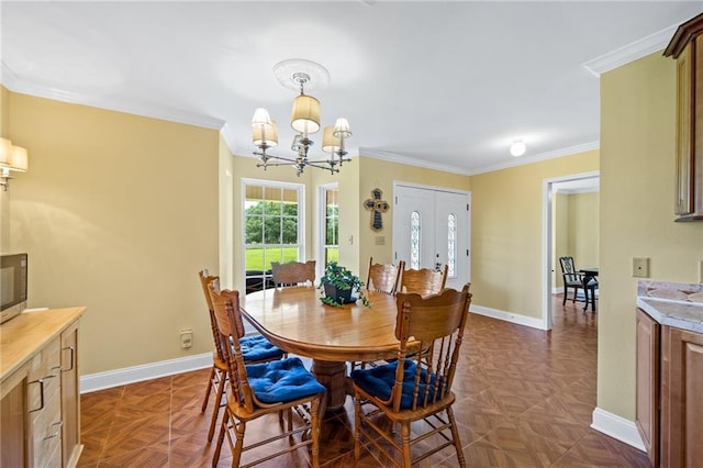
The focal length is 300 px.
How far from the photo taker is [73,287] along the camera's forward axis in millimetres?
2498

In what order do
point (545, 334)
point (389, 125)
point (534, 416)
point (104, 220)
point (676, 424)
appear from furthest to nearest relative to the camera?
point (545, 334), point (389, 125), point (104, 220), point (534, 416), point (676, 424)

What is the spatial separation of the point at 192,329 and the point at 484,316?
172 inches

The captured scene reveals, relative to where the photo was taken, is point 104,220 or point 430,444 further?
point 104,220

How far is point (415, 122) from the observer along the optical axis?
317cm

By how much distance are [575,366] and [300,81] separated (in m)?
3.74

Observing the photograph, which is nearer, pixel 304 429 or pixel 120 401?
pixel 304 429

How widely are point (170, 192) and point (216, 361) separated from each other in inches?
68.8

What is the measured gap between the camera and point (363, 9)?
1571 mm

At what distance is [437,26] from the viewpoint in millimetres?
1699

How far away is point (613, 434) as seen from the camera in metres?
1.97

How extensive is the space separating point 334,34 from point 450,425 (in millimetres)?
2310

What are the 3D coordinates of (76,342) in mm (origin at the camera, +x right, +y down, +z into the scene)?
(-1563, 614, 1698)

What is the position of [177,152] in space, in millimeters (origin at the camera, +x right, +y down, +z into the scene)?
(-1698, -798, 2916)

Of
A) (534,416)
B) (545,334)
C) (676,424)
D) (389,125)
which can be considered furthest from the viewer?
(545,334)

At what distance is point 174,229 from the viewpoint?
2.89 metres

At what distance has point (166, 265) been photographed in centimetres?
286

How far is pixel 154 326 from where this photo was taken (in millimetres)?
2805

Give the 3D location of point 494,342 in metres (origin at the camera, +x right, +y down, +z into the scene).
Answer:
(1.80, 1.36, 3.76)

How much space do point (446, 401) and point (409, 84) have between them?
2.20 metres

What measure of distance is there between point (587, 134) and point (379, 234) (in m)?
2.74

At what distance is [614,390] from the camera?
200 cm

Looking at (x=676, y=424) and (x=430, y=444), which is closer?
(x=676, y=424)
